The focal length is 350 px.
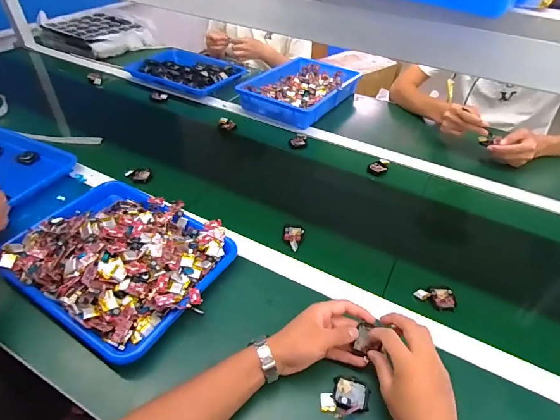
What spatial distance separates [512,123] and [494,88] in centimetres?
11.7

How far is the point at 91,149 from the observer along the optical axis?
87.2cm

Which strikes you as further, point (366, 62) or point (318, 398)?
point (366, 62)

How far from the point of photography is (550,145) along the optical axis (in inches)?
31.86

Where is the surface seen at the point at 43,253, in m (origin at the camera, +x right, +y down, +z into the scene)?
(-0.365, 0.067, 0.554)

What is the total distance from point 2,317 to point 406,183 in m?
0.768

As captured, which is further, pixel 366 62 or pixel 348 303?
pixel 366 62

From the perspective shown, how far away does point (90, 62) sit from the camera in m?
1.177

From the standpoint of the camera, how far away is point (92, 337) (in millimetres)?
477

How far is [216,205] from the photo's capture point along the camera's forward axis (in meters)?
0.769

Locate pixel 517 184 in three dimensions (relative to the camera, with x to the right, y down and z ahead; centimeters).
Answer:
(58.8, -6.3, 85.6)

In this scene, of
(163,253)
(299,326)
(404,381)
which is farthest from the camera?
(163,253)

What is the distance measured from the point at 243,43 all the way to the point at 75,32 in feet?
1.937

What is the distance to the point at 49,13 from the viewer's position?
4.352 feet

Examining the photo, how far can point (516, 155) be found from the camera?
2.580 feet

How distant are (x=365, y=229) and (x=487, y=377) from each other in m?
0.400

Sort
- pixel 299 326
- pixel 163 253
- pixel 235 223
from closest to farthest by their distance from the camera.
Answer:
pixel 299 326 < pixel 163 253 < pixel 235 223

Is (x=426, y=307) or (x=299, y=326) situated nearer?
(x=299, y=326)

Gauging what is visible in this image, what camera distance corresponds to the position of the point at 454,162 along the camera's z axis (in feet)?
3.021

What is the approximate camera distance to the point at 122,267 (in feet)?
1.693

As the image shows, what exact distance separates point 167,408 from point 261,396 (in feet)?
0.392

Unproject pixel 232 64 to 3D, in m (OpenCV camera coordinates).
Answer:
(-0.157, -0.485, 1.176)

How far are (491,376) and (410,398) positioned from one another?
0.186 m
